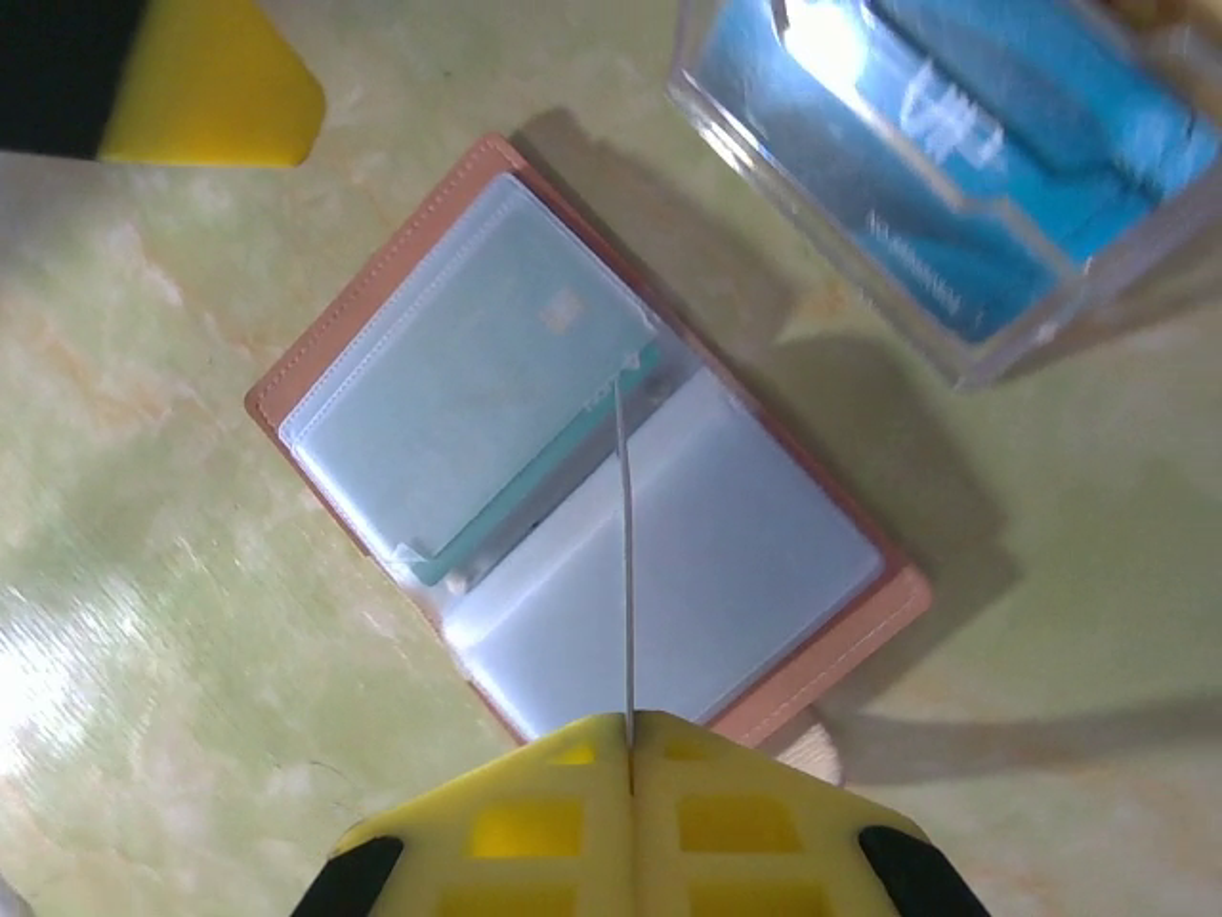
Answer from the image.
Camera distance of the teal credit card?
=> 7.4 inches
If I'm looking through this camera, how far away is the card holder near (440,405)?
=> 7.5 inches
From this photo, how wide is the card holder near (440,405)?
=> 4.0 inches
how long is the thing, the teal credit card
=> 3.8 inches
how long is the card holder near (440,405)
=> 6.2 inches
